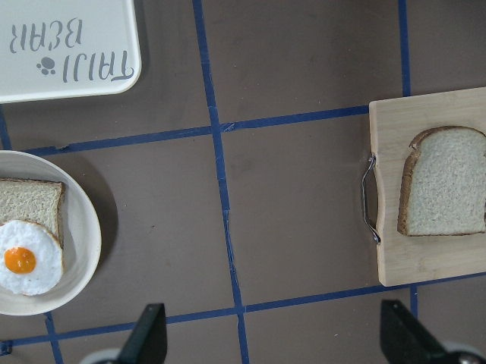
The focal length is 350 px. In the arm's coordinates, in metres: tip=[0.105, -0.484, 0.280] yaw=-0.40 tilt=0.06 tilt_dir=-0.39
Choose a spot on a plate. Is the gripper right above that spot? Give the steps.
Plate: at (81, 230)
Where the gripper would land: (240, 203)
Offset right in the image: about -0.194 m
Offset up in the image: about -0.026 m
Image right, in the arm's axes = (cos(yaw), sin(yaw)) = (cos(-0.40), sin(-0.40)) = (0.921, -0.389)
Image up, in the arm's axes = (-sin(yaw), cos(yaw)) = (0.389, 0.921)
Move = offset right * image right + offset up * image up = -0.194 * (0.921, -0.389) + (-0.026) * (0.389, 0.921) = (-0.189, 0.052) m
Goal = tip + move = (0.105, -0.484) + (-0.189, 0.052) = (-0.084, -0.432) m
Length of the move = sqrt((-0.189)^2 + 0.052^2) = 0.196 m
Lined up (within 0.02 m)? 0.196 >= 0.02, so no
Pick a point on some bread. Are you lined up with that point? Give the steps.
Bread: at (443, 193)
Where the gripper would land: (240, 203)
Offset right in the image: about 0.246 m
Offset up in the image: about 0.009 m
Image right, in the arm's axes = (cos(yaw), sin(yaw)) = (cos(-0.40), sin(-0.40)) = (0.921, -0.389)
Image up, in the arm's axes = (-sin(yaw), cos(yaw)) = (0.389, 0.921)
Move = offset right * image right + offset up * image up = 0.246 * (0.921, -0.389) + 0.009 * (0.389, 0.921) = (0.230, -0.087) m
Goal = tip + move = (0.105, -0.484) + (0.230, -0.087) = (0.335, -0.571) m
Length of the move = sqrt(0.230^2 + (-0.087)^2) = 0.246 m
Lined up (within 0.02 m)? 0.246 >= 0.02, so no
